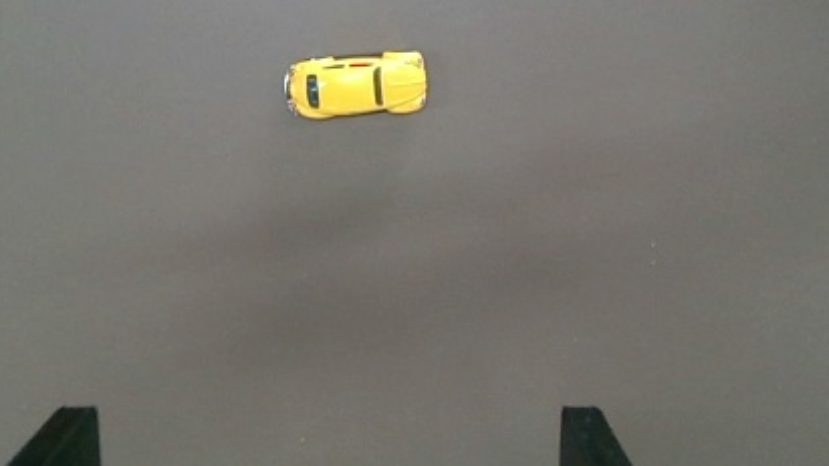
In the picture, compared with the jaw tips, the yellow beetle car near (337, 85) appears higher.
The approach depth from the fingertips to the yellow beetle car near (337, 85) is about 43cm.
